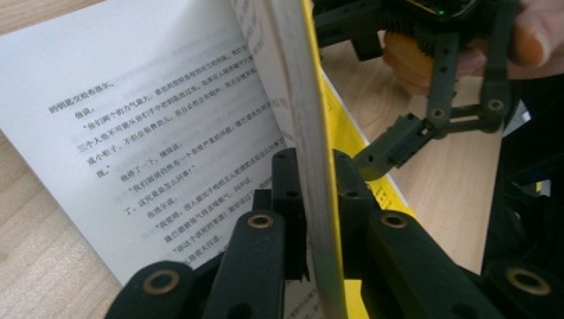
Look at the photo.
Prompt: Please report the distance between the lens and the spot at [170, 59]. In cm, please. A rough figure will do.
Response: The spot at [170, 59] sits 18 centimetres from the camera.

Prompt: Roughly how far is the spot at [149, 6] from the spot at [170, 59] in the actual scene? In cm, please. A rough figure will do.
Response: The actual distance between the spot at [149, 6] and the spot at [170, 59] is close to 4 centimetres.

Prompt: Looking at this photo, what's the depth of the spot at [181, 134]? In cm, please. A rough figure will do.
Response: Looking through the camera, the spot at [181, 134] is about 17 centimetres away.

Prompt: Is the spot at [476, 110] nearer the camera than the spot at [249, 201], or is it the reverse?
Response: Of the spot at [476, 110] and the spot at [249, 201], the lower depth value goes to the spot at [476, 110].

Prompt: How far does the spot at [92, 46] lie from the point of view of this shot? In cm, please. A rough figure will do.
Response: The depth of the spot at [92, 46] is 17 centimetres.

